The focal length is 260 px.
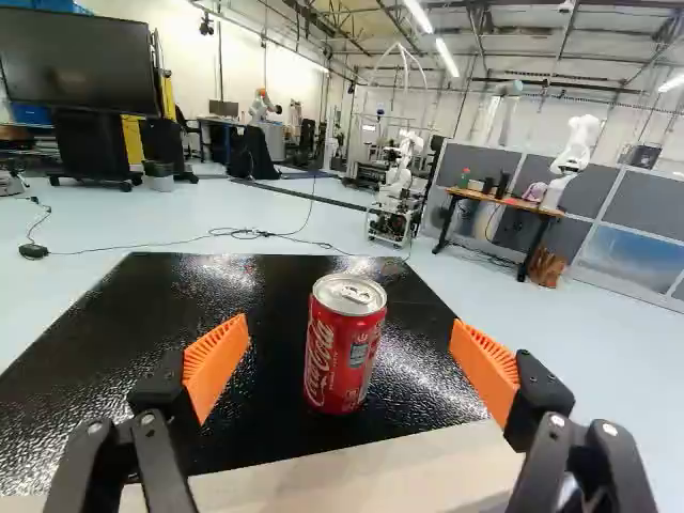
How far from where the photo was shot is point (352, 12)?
5666 mm

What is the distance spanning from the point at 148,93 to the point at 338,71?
6.473m

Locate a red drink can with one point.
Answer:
(340, 358)

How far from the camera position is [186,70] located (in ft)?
17.287

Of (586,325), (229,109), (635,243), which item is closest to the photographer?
(586,325)

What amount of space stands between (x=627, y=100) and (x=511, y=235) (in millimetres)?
5887

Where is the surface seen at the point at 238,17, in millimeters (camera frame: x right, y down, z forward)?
(-2502, -5576, 5473)

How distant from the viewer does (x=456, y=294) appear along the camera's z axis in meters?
2.157

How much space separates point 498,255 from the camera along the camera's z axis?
3130mm

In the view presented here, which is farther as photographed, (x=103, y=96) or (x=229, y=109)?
(x=229, y=109)

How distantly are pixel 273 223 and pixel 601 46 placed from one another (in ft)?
26.692

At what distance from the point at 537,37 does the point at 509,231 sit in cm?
636.1

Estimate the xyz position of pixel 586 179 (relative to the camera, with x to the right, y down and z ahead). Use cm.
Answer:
(234.9, -91.0, 251.2)

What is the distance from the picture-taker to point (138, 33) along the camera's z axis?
250.3 cm

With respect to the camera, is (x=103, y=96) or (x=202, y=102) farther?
(x=202, y=102)

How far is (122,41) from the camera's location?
2495 mm

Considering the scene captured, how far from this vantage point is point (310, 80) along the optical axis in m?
7.573

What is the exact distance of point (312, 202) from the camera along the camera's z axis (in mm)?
4213
